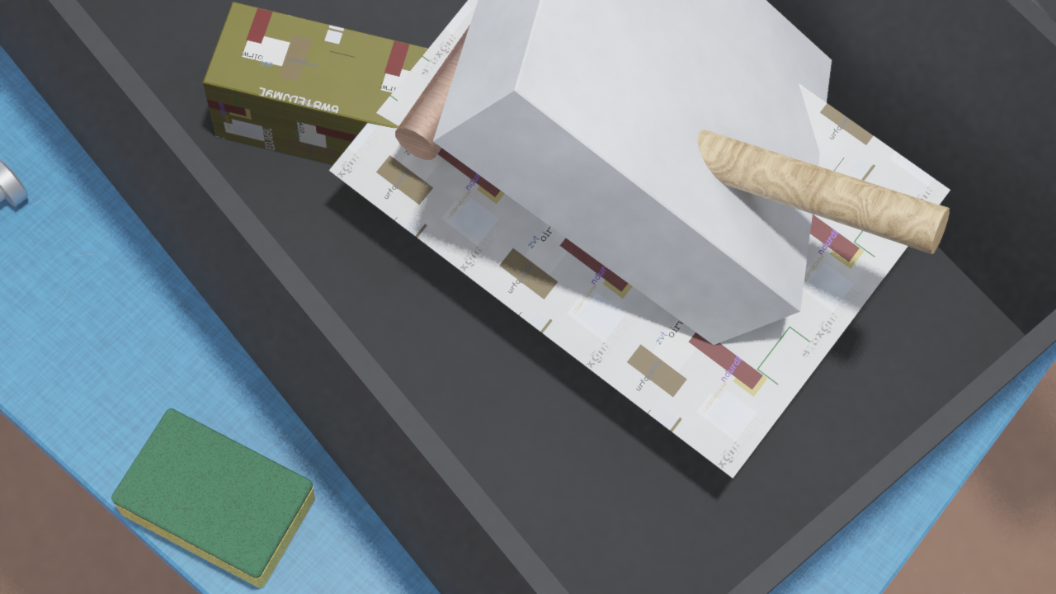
> From the camera, how far is the sponge seen at 214,497 in mm? Format: JSON
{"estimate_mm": 821}
> What is the distance between the camera and the box seen at 629,146 in mm? Format: JSON
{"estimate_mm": 745}
> Give the 3D distance separating the sponge seen at 214,497 and the box seen at 629,146. In mm, please. Format: JSON
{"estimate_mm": 303}
> How far apart, point to point, are pixel 724,84 and pixel 346,261 in mm? Format: JSON
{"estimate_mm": 261}
> Does pixel 878,278 sit beyond the 2000 millimeters mark from the camera? Format: JSON
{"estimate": false}
> Checking: how far is pixel 346,261 from my camera right now in mm? Format: JSON
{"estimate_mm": 916}
> What distance separates pixel 423,384 from pixel 464,450 in mm? Format: JSON
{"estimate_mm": 49}
> Compute the depth of pixel 464,450 in camera coordinates. In mm, please. Format: JSON
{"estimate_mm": 874}
